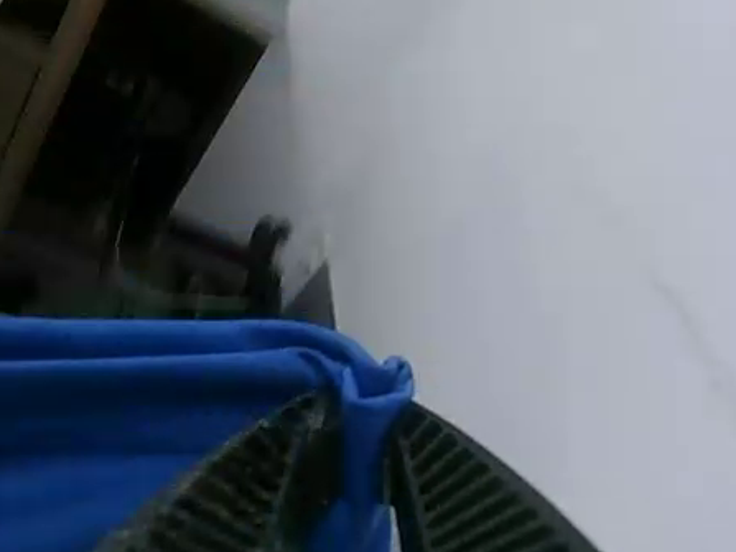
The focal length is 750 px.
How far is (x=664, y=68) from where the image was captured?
0.543m

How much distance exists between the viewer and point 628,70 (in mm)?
578

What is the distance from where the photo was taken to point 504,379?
610mm

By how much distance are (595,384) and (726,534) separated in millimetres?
139

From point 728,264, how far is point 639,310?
0.230ft

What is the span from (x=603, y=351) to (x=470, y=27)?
436mm

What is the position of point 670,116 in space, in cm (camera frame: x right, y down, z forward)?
(21.6, -11.4, 52.4)

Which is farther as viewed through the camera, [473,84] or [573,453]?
[473,84]

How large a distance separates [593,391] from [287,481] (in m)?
0.454

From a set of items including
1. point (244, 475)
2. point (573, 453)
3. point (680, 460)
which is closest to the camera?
point (244, 475)

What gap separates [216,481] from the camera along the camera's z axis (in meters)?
0.100

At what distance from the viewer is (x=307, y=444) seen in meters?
0.110

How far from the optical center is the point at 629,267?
1.710 feet

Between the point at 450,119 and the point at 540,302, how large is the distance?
279mm

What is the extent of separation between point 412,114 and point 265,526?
81.2 cm

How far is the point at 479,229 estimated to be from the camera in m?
0.699

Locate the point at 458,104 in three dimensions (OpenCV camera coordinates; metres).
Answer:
(0.096, -0.182, 0.789)

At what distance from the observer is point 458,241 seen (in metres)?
0.725

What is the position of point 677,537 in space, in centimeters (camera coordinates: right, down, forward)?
(18.1, 15.3, 43.0)

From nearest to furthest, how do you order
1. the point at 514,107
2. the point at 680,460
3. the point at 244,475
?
the point at 244,475 → the point at 680,460 → the point at 514,107

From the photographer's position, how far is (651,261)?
0.504 m

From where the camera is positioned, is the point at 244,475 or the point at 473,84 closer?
the point at 244,475

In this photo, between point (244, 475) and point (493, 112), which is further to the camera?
point (493, 112)
